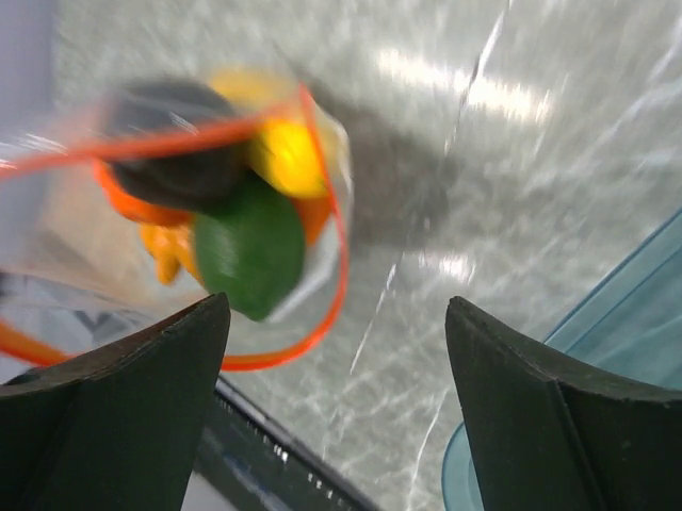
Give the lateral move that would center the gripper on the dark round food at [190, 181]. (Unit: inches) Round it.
Left: 3 in.
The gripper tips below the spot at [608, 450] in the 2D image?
Nope.
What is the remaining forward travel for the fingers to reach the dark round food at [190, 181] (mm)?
71 mm.
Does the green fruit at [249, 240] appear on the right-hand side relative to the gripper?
Nope.
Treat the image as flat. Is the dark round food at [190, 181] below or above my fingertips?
Above.
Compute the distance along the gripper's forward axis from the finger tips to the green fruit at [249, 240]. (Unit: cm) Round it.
6 cm.
